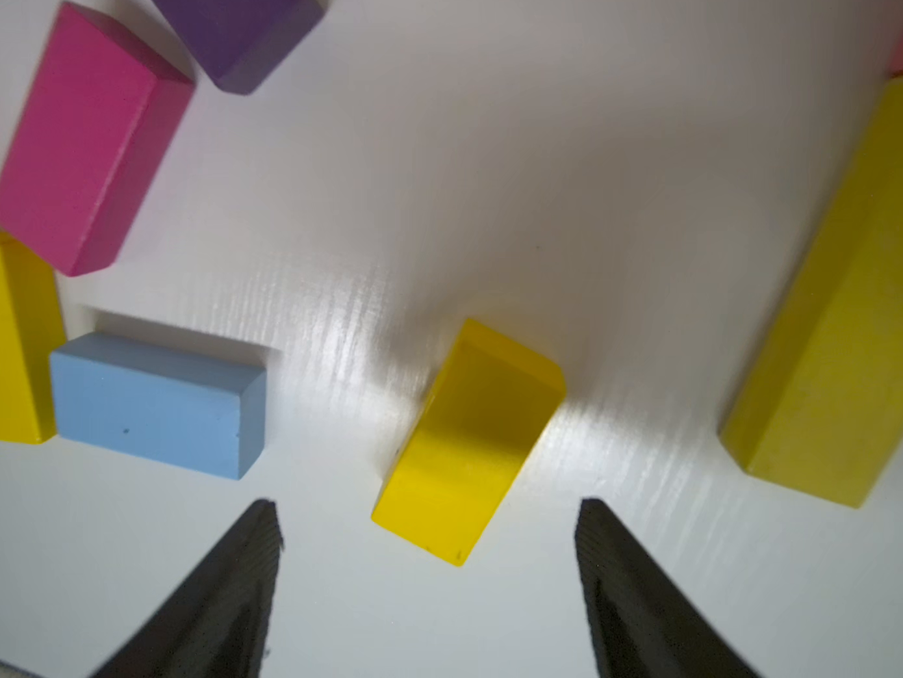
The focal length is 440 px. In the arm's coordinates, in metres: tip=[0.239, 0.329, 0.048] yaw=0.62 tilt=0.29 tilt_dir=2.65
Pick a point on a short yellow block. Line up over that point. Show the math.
Short yellow block: at (468, 439)
Where the gripper would land: (431, 461)
Error right in the picture ≈ 0.010 m
Error up in the picture ≈ 0.007 m
Picture right, in the arm's axes = (cos(yaw), sin(yaw)) = (cos(0.62), sin(0.62)) = (0.814, 0.581)
Picture up, in the arm's axes = (-sin(yaw), cos(yaw)) = (-0.581, 0.814)
Move = error right × picture right + error up × picture up = 0.010 × (0.814, 0.581) + 0.007 × (-0.581, 0.814) = (0.004, 0.012) m
New position = tip + move = (0.239, 0.329) + (0.004, 0.012) = (0.243, 0.341) m
Distance to move = √(0.004² + 0.012²) = 0.013 m
Lined up to begin with (within 0.02 m)? 0.013 < 0.02, so yes
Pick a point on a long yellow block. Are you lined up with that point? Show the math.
Long yellow block: at (885, 284)
Where the gripper would land: (431, 461)
Error right in the picture ≈ 0.101 m
Error up in the picture ≈ 0.049 m
Picture right, in the arm's axes = (cos(yaw), sin(yaw)) = (cos(0.62), sin(0.62)) = (0.814, 0.581)
Picture up, in the arm's axes = (-sin(yaw), cos(yaw)) = (-0.581, 0.814)
Move = error right × picture right + error up × picture up = 0.101 × (0.814, 0.581) + 0.049 × (-0.581, 0.814) = (0.054, 0.099) m
New position = tip + move = (0.239, 0.329) + (0.054, 0.099) = (0.293, 0.428) m
Distance to move = √(0.054² + 0.099²) = 0.113 m
Lined up (within 0.02 m)? 0.113 ≥ 0.02, so no
